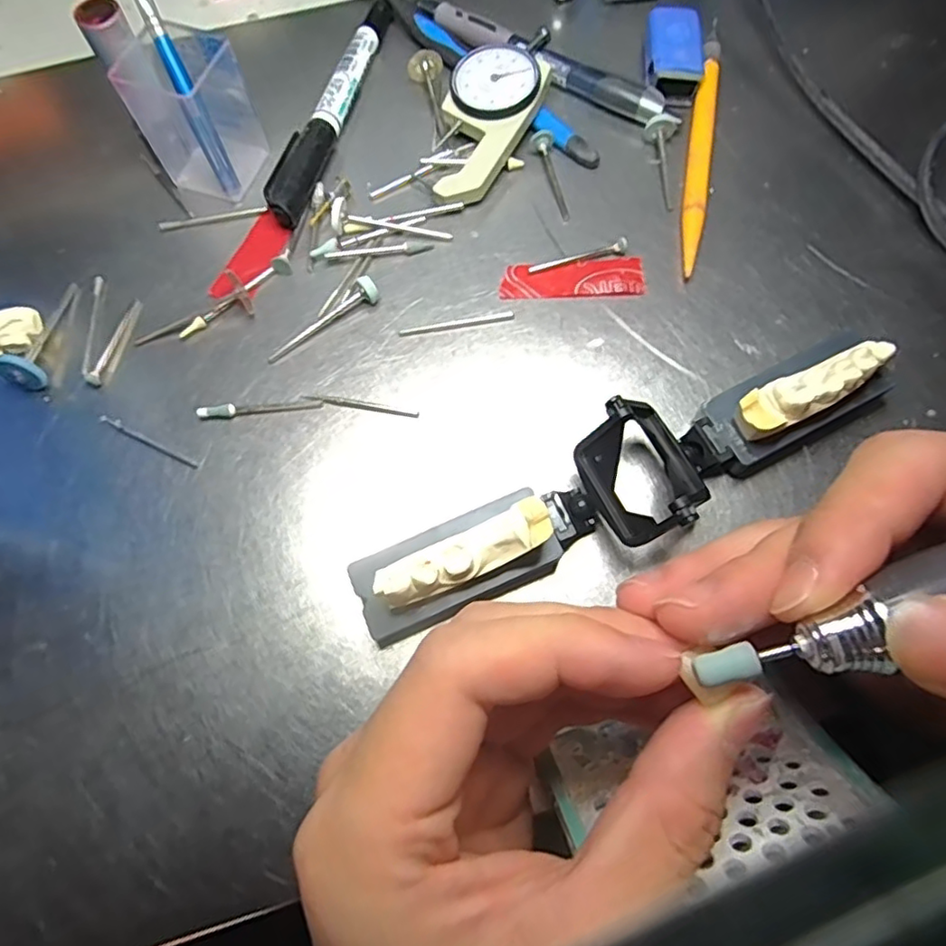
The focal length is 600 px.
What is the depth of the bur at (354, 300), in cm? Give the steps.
Edges: (270, 364), (368, 276)
Actual size across the line of sight ~ 4.9 cm
Apparent size = sqrt((368 - 270)**2 + (364 - 276)**2) = 132 px
Depth = focal length * actual size / apparent size = 600 * 4.9 / 132 = 22.3 cm
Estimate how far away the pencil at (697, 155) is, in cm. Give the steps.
Edges: (708, 57), (686, 280)
Actual size across the line of sight ~ 9.2 cm
Apparent size = sqrt((708 - 686)**2 + (280 - 57)**2) = 224 px
Depth = focal length * actual size / apparent size = 600 * 9.2 / 224 = 24.6 cm
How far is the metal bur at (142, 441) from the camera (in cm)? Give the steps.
Edges: (99, 416), (198, 468)
Actual size across the line of sight ~ 3.9 cm
Apparent size = sqrt((198 - 99)**2 + (468 - 416)**2) = 112 px
Depth = focal length * actual size / apparent size = 600 * 3.9 / 112 = 20.9 cm
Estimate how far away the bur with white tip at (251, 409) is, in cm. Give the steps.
Edges: (195, 413), (322, 406)
Actual size across the line of sight ~ 4.5 cm
Apparent size = sqrt((322 - 195)**2 + (413 - 406)**2) = 127 px
Depth = focal length * actual size / apparent size = 600 * 4.5 / 127 = 21.3 cm
